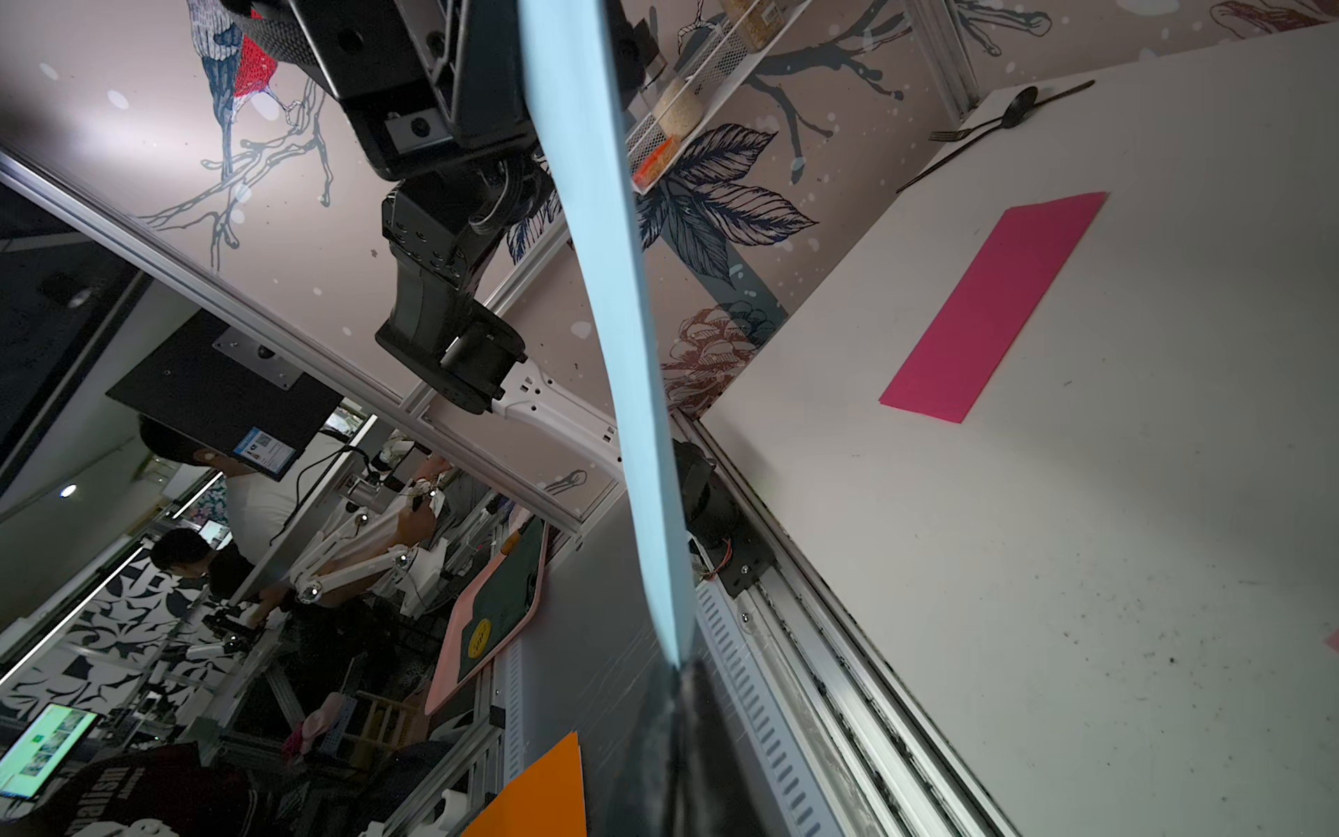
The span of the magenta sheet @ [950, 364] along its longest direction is 29.9 centimetres.
